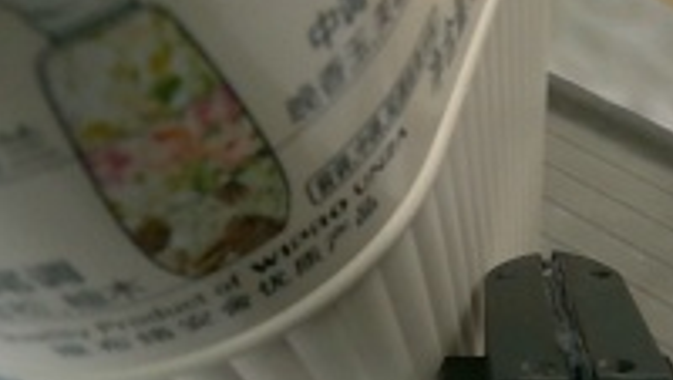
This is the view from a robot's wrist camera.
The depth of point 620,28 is 18.9 cm.
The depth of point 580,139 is 20.4 cm.
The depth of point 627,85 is 20.1 cm.
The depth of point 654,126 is 20.1 cm.
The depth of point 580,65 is 20.9 cm.
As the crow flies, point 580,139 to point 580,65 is 2.2 cm.
